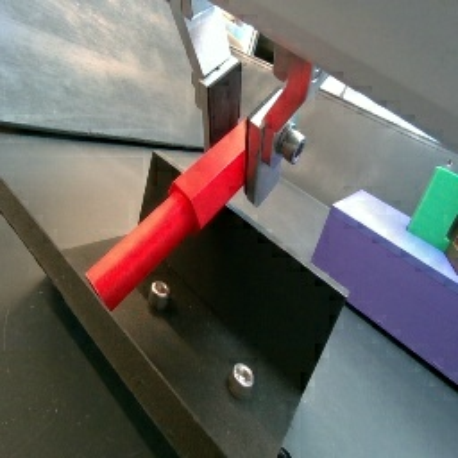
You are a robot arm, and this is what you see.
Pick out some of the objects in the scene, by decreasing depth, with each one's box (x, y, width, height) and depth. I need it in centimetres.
1. green block: [408, 166, 50, 86]; 27.8 cm
2. purple block: [313, 191, 145, 192]; 20.9 cm
3. black metal bracket: [0, 156, 344, 302]; 14.5 cm
4. silver bolt: [148, 281, 22, 30]; 13.3 cm
5. silver bolt: [229, 363, 25, 36]; 11.7 cm
6. silver bolt: [276, 123, 30, 42]; 11.5 cm

